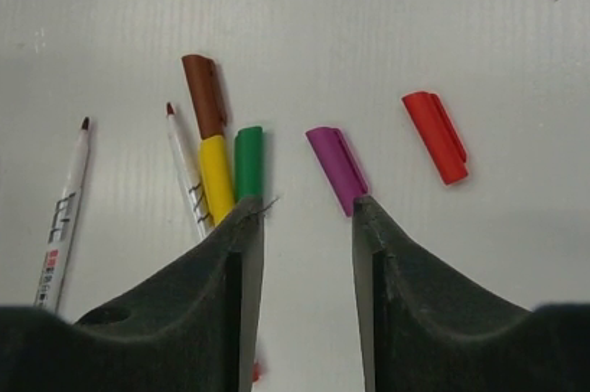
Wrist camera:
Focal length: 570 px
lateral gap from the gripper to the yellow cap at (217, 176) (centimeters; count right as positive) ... -4.2
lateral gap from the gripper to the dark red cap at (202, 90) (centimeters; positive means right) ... -4.9
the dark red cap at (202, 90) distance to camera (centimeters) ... 26.6
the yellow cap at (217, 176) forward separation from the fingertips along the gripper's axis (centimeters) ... 7.1
